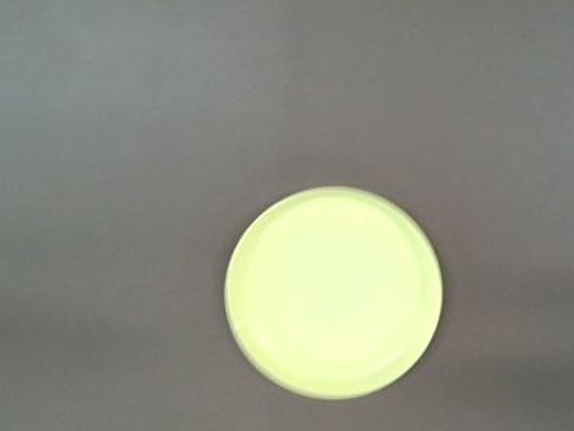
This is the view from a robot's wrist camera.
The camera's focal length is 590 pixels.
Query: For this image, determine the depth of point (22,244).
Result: 561 millimetres
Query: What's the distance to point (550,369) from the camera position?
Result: 500 millimetres
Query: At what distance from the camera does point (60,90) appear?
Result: 540 millimetres
